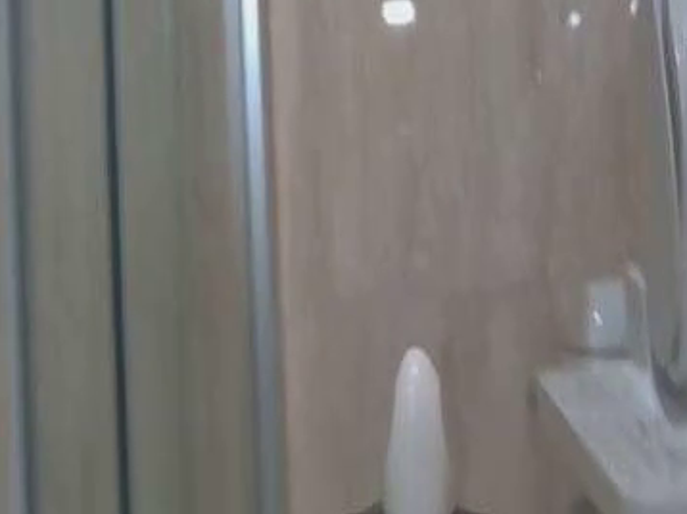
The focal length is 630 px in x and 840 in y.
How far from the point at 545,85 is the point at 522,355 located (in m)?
0.275

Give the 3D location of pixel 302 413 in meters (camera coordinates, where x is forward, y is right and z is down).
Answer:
(0.838, -0.056, 0.160)

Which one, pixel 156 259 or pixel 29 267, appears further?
pixel 156 259

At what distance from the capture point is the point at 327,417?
831 millimetres

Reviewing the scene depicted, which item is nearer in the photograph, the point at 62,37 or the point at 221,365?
the point at 221,365

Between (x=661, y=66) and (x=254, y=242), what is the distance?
523mm

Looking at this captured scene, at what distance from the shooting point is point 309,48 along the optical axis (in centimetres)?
89.1

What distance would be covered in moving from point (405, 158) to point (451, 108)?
8.0 centimetres

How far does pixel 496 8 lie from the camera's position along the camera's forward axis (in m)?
0.858

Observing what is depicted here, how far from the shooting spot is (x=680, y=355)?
47.0 cm

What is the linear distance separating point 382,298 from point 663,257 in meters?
0.408

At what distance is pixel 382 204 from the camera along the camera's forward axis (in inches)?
33.57

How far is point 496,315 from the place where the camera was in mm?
814

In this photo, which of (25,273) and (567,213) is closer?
(25,273)

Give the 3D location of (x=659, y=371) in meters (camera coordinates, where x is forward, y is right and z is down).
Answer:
(0.499, 0.265, 0.072)

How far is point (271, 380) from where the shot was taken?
2.728ft

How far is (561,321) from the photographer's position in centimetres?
80.2
